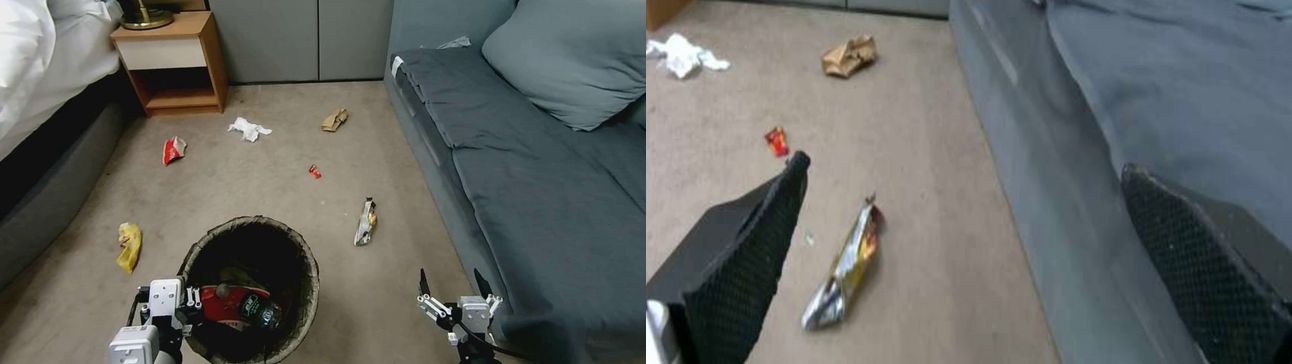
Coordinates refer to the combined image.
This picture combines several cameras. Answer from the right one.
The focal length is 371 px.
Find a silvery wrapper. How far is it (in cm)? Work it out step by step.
Location: (848, 268)
Endpoints: (816, 329), (879, 211)
Span in the image = sqrt((879 - 816)**2 + (329 - 211)**2) = 134 px
True span ~ 19.3 cm
Distance = focal length * true span / span in the image = 371 * 19.3 / 134 = 53.4 cm
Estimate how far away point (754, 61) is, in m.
1.036
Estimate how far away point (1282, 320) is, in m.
0.067
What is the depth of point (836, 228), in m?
0.610
